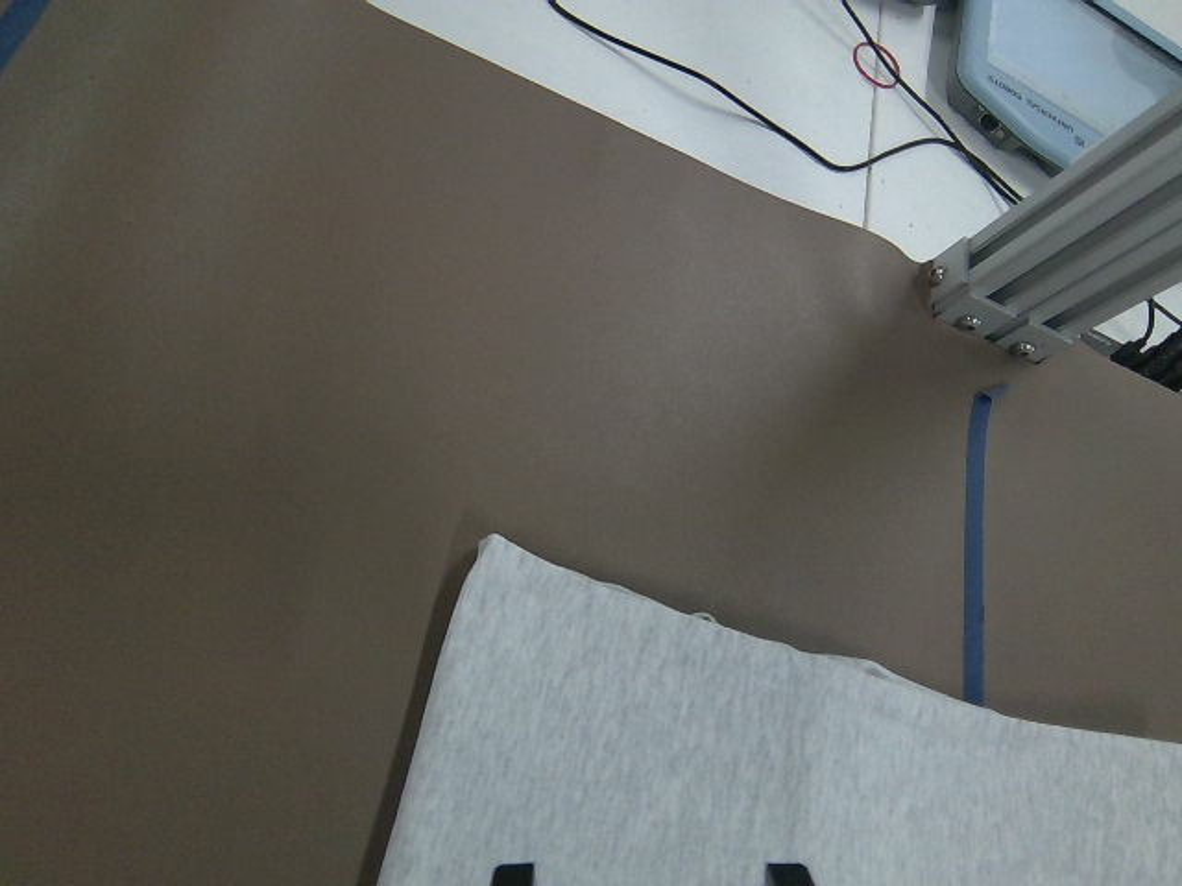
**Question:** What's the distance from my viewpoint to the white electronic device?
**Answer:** 66.5 centimeters

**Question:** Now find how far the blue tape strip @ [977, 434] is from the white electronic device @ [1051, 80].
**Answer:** 43.7 centimeters

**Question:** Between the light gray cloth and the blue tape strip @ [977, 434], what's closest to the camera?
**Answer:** the light gray cloth

